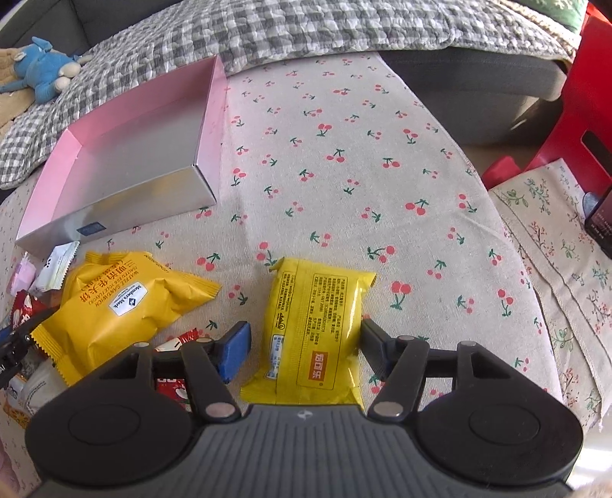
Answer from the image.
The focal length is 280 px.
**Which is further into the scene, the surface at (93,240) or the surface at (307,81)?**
The surface at (307,81)

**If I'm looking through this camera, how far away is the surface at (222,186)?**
0.221 m

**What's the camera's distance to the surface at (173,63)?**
0.280 m

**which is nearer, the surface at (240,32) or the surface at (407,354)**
The surface at (407,354)

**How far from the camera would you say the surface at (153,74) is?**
0.285 m

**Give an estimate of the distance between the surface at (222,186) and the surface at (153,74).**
0.243 m

